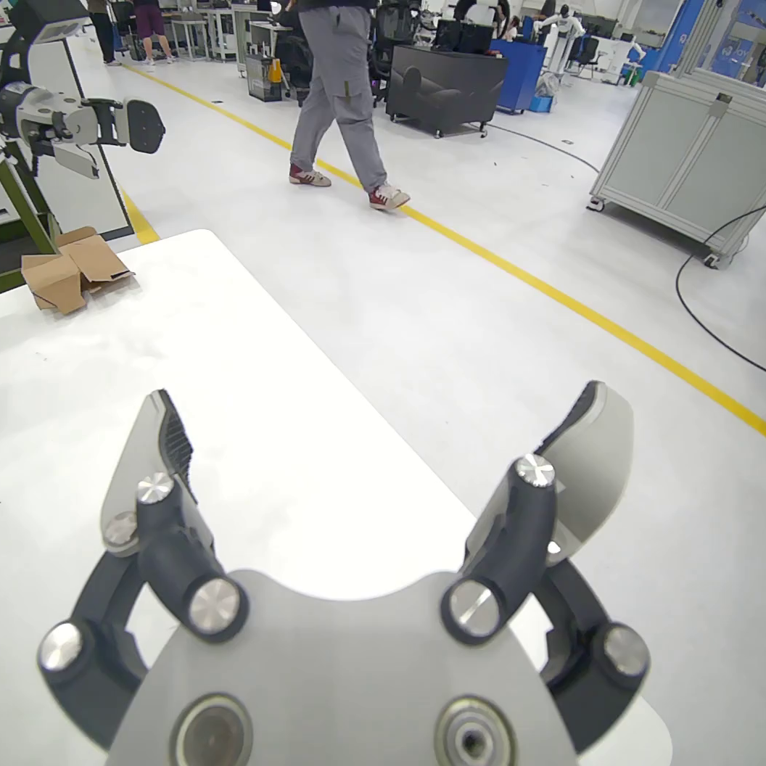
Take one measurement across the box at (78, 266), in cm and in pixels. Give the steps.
Actual size ≈ 14.4 cm
Opposite edges: (33, 293), (110, 248)
Size in the image = √((110 - 33)² + (293 - 248)²) = 89 px
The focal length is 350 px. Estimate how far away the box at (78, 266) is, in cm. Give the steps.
Distance from the camera = focal length · actual size / size in the image = 350 · 14.4 / 89 = 56.6 cm
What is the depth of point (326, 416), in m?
0.464
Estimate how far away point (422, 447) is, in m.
1.123
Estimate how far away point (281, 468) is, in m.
0.410
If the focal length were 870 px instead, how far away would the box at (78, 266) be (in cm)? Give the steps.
Distance from the camera = focal length · actual size / size in the image = 870 · 14.4 / 89 = 140.8 cm
